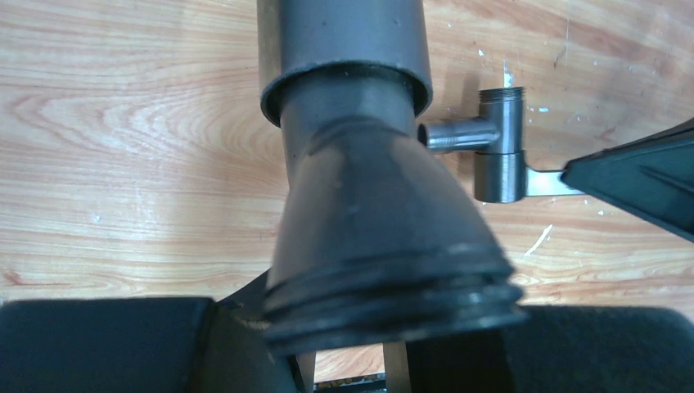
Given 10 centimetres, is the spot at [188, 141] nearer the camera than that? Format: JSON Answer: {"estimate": false}
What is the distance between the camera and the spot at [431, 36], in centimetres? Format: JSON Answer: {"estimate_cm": 20.6}
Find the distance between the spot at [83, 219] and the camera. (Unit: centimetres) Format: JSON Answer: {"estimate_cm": 17.0}
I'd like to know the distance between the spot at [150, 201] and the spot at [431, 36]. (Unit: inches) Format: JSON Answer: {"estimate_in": 7.1}
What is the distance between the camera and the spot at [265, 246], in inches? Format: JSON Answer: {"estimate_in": 8.2}
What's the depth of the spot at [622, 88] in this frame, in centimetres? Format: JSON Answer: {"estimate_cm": 27.4}
